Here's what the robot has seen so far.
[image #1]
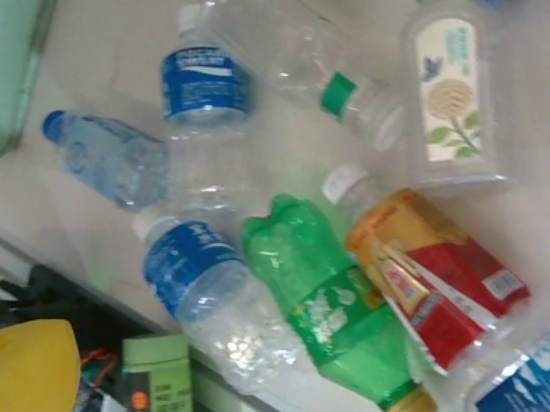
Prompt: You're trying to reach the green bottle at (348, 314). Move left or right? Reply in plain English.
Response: To grasp the green bottle at (348, 314), the jaws have to slide right.

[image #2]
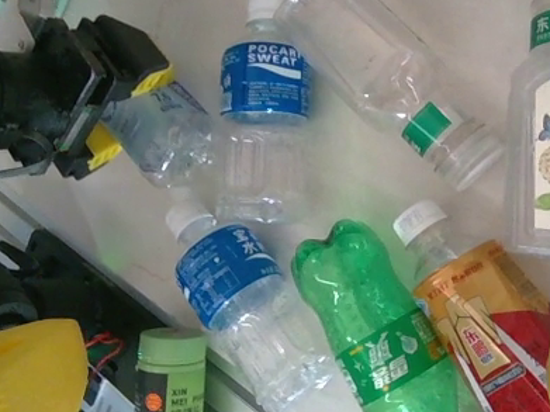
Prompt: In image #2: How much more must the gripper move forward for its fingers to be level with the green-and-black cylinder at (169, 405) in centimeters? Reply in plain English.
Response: The approach-axis offset between the TCP and the green-and-black cylinder at (169, 405) is 19.8 centimetres.

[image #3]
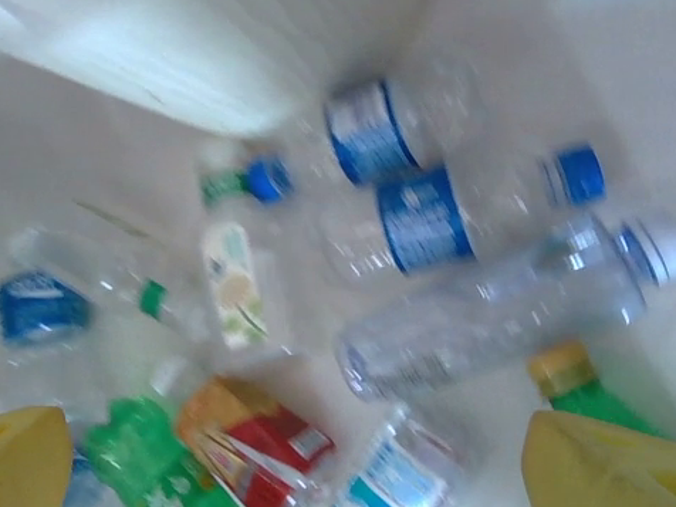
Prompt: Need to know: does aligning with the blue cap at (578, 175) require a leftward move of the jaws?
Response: no

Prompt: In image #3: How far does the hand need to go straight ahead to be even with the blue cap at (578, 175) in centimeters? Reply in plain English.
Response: Looking down the gripper's axis, the fingertips are behind the blue cap at (578, 175) by 20.0 centimetres.

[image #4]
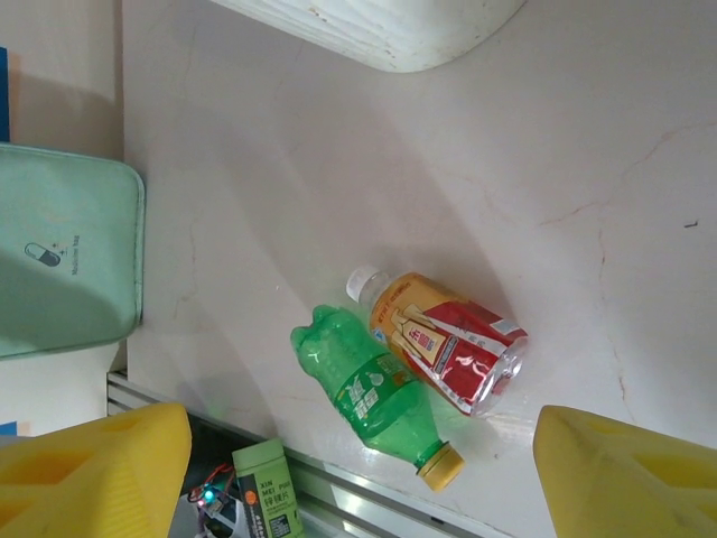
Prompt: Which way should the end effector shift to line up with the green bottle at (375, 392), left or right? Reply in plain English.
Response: In this image, the green bottle at (375, 392) sits on the gripper's right.

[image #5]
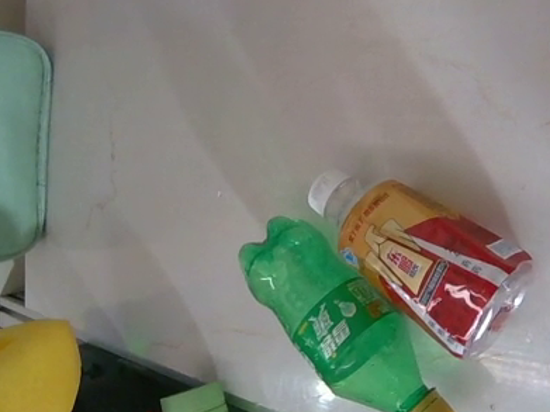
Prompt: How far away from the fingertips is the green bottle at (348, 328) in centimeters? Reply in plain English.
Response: The distance separating the green bottle at (348, 328) from the fingertips is 23.4 centimetres.

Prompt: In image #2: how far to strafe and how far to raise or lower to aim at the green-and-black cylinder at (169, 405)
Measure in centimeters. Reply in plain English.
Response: Depth aside, aligning with the green-and-black cylinder at (169, 405) needs a move of 10.3 centimetres left and 26.4 centimetres down.

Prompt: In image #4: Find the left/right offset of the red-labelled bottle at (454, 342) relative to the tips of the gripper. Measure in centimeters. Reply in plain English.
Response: The left/right gap between the gripper fingers and the red-labelled bottle at (454, 342) measures 5.7 centimetres right.

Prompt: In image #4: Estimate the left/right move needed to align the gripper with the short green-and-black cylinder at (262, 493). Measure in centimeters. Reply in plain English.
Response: Taken left-right from the claw, the short green-and-black cylinder at (262, 493) is located 9.1 centimetres left.

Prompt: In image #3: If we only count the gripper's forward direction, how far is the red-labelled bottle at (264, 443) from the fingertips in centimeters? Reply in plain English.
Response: The forward offset of the red-labelled bottle at (264, 443) from the gripper's fingertips along the gripper's pointing direction is 16.6 centimetres.

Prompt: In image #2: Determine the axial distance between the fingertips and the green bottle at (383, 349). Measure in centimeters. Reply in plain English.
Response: In the gripper's forward direction, the gap from the tips to the green bottle at (383, 349) measures 15.3 centimetres.

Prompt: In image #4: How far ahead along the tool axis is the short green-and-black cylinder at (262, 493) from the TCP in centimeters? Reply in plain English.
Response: Along where the gripper points, the separation between its tips and the short green-and-black cylinder at (262, 493) is 20.1 centimetres.

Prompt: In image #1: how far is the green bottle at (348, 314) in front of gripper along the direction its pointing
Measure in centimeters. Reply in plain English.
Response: The forward distance from the fingertips along the approach axis to the green bottle at (348, 314) is 17.2 centimetres.

